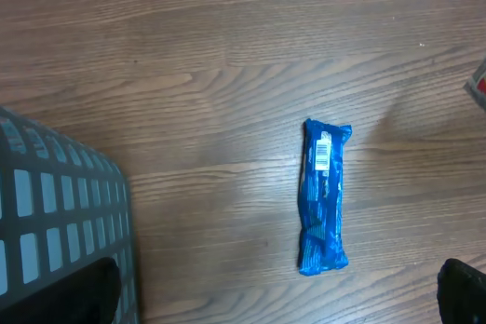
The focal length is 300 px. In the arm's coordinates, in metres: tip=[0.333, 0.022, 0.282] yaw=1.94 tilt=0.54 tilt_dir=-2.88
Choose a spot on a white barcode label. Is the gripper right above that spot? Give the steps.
White barcode label: at (322, 143)
Spot straight below the gripper: (259, 213)
Offset right in the picture ≈ 0.075 m
Offset up in the picture ≈ 0.087 m
Picture right, in the arm's axes = (cos(yaw), sin(yaw)) = (cos(1.94), sin(1.94)) = (-0.361, 0.933)
Picture up, in the arm's axes = (-sin(yaw), cos(yaw)) = (-0.933, -0.361)
Move = offset right · picture right + offset up · picture up = 0.075 · (-0.361, 0.933) + 0.087 · (-0.933, -0.361) = (-0.108, 0.039) m
New position = tip + move = (0.333, 0.022) + (-0.108, 0.039) = (0.225, 0.061) m
Length of the move = √((-0.108)² + 0.039²) = 0.115 m
Lined up (within 0.02 m)? 0.115 ≥ 0.02, so no
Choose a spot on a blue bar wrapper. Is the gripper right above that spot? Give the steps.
Blue bar wrapper: at (322, 256)
Spot straight below the gripper: (259, 213)
Offset right in the picture ≈ 0.076 m
Offset up in the picture ≈ -0.050 m
Picture right, in the arm's axes = (cos(yaw), sin(yaw)) = (cos(1.94), sin(1.94)) = (-0.361, 0.933)
Picture up, in the arm's axes = (-sin(yaw), cos(yaw)) = (-0.933, -0.361)
Move = offset right · picture right + offset up · picture up = 0.076 · (-0.361, 0.933) + (-0.050) · (-0.933, -0.361) = (0.019, 0.089) m
New position = tip + move = (0.333, 0.022) + (0.019, 0.089) = (0.352, 0.111) m
Length of the move = √(0.019² + 0.089²) = 0.091 m
Lined up (within 0.02 m)? 0.091 ≥ 0.02, so no
